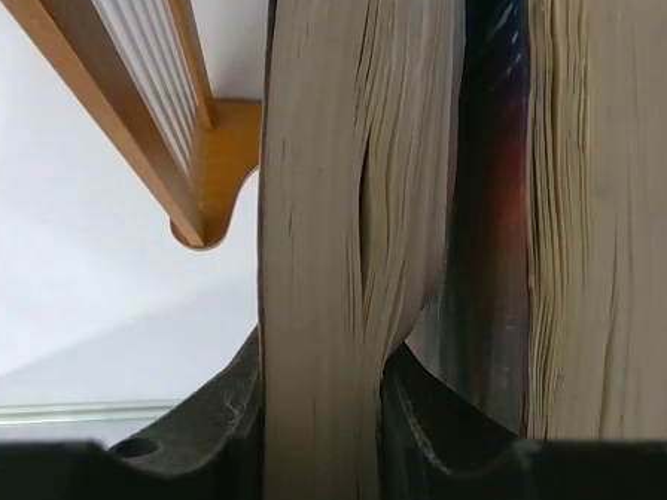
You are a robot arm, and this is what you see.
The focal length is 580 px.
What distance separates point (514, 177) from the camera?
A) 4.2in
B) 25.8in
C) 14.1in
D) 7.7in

A

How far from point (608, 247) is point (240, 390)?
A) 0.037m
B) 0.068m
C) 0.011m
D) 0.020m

B

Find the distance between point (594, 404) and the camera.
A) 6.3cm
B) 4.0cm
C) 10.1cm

C

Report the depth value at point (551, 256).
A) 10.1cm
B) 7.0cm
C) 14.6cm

A

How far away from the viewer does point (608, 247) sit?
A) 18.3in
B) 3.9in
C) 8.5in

B

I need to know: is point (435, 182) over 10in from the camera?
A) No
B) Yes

A

